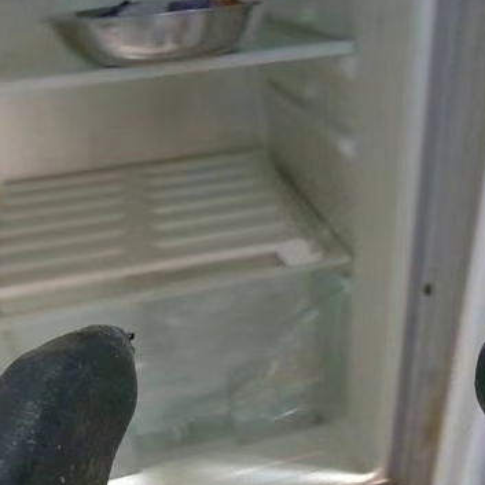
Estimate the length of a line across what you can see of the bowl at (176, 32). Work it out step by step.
Actual size ≈ 11.9 cm
Endpoints: (66, 39), (244, 29)
Size in the image = √((244 − 66)² + (39 − 29)²) = 178 px
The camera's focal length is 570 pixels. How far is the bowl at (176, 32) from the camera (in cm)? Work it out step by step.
Distance from the camera = focal length × actual size / size in the image = 570 × 11.9 / 178 = 38.1 cm
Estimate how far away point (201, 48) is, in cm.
37.6
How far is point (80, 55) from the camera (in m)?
0.383
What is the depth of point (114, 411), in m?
0.091
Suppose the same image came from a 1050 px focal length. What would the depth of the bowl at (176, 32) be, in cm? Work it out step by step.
Distance from the camera = focal length × actual size / size in the image = 1050 × 11.9 / 178 = 70.2 cm
